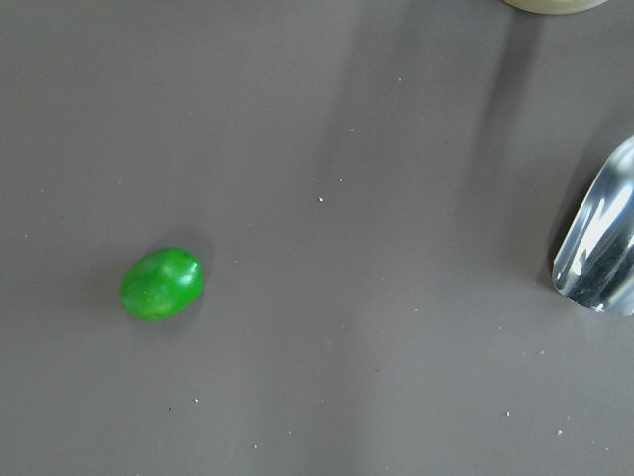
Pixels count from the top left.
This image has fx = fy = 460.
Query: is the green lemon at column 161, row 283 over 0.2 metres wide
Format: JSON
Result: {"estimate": false}
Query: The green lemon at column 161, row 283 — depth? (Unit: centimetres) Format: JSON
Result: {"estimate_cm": 35.2}
